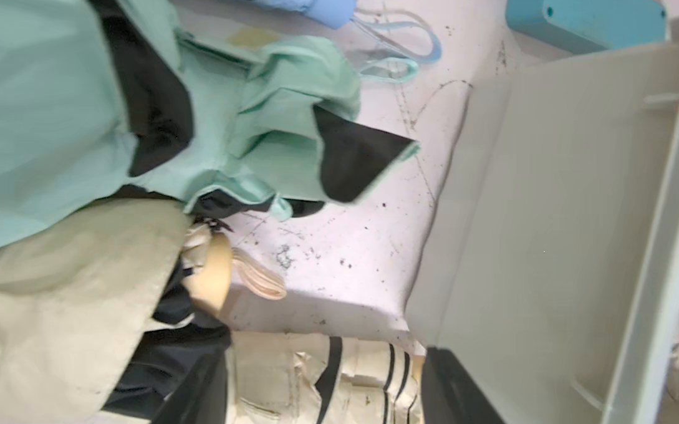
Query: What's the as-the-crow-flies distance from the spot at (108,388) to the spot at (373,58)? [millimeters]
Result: 198
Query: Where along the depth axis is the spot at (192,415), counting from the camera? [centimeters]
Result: 8.0
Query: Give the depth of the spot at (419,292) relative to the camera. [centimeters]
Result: 27.9
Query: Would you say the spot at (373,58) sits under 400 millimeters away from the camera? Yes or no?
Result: yes
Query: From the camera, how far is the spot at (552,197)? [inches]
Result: 8.1
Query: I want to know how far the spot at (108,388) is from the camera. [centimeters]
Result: 15.2
